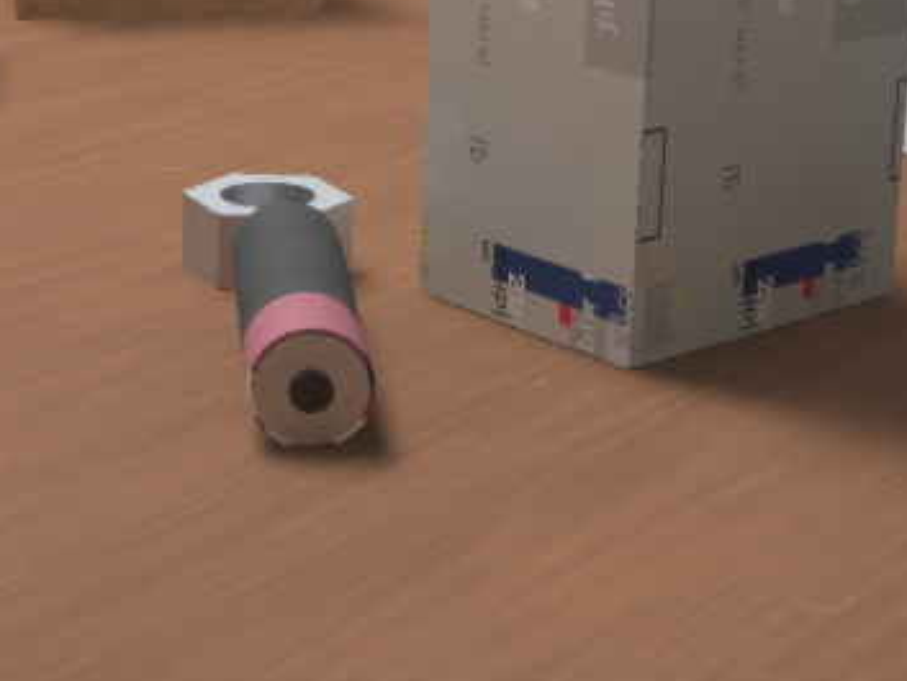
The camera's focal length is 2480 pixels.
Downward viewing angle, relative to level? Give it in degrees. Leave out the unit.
19

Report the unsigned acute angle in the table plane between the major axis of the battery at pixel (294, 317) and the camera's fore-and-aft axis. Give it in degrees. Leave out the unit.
8

